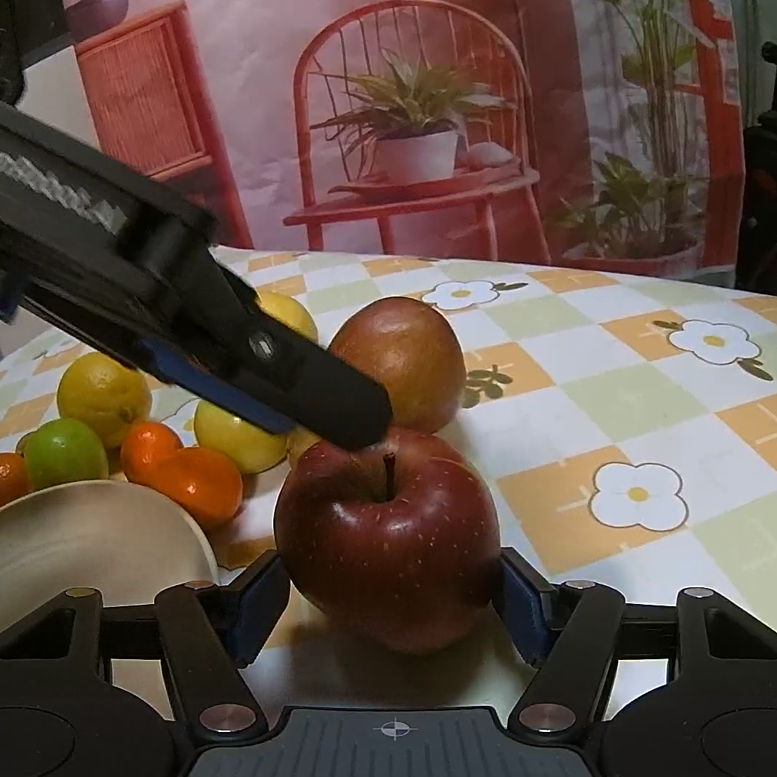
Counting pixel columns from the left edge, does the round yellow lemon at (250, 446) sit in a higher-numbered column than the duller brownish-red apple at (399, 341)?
no
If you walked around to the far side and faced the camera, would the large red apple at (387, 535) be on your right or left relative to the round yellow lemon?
left
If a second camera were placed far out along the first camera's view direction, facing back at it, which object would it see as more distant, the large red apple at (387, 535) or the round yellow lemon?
the large red apple
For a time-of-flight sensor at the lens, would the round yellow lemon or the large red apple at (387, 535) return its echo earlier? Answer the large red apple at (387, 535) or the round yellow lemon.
the large red apple
